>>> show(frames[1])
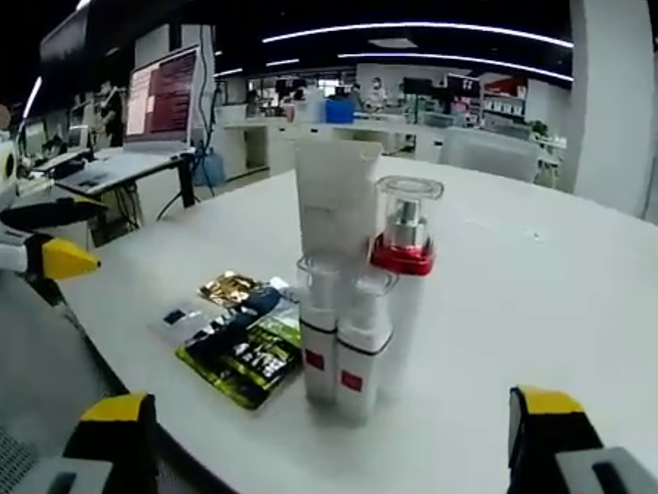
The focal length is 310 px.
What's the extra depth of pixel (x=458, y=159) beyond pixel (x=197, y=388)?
0.99 metres.
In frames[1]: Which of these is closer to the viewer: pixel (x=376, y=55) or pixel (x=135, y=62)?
Pixel (x=135, y=62).
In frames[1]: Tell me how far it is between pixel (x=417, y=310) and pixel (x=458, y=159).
1.22 metres.
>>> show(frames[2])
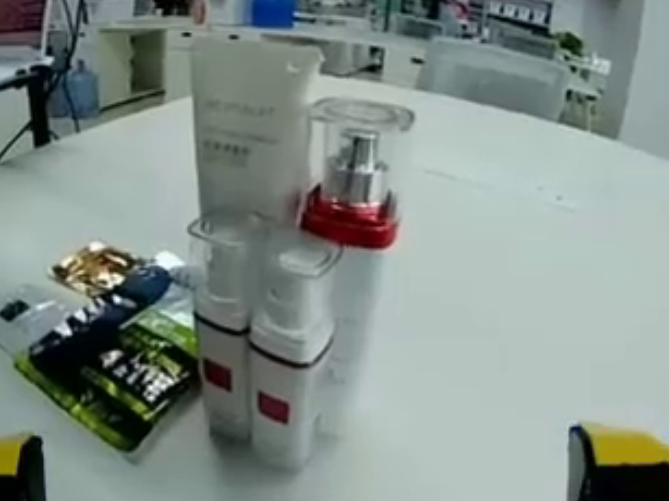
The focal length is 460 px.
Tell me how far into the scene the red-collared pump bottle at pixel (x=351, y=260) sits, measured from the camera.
0.17 metres.
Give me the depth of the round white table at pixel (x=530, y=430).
0.24 metres.
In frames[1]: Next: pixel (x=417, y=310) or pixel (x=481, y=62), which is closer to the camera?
Pixel (x=417, y=310).
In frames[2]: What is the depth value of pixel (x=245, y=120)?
0.17 metres.
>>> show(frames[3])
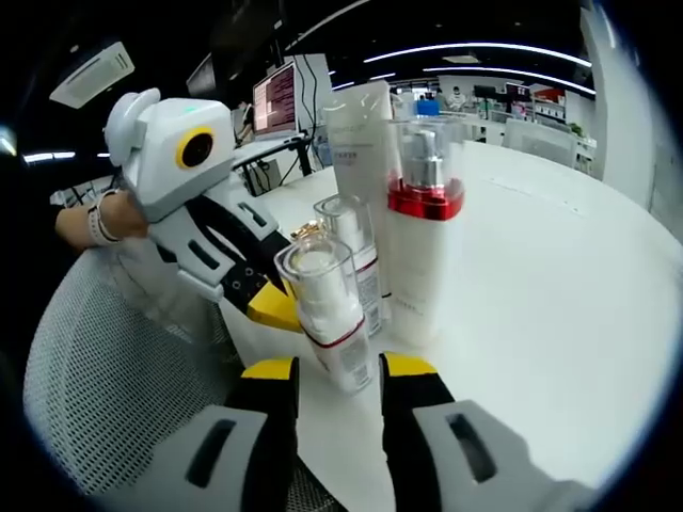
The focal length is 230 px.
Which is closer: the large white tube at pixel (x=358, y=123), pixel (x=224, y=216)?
The large white tube at pixel (x=358, y=123).
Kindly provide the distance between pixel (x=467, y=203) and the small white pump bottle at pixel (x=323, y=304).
0.37 metres.
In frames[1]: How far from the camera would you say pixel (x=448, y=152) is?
1.23 metres.
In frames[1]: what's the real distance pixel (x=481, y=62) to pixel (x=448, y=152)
4.69 metres.
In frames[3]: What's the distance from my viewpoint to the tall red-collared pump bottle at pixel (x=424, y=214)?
0.10 metres.
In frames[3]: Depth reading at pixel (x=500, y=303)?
0.18 metres.
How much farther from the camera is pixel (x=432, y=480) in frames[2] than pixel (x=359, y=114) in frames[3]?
0.10 metres.
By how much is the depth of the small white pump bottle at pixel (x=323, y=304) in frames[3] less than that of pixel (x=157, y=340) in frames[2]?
0.18 metres.
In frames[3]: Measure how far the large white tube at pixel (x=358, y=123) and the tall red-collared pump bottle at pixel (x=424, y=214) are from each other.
0.07 metres.
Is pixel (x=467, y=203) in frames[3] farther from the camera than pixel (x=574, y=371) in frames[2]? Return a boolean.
True
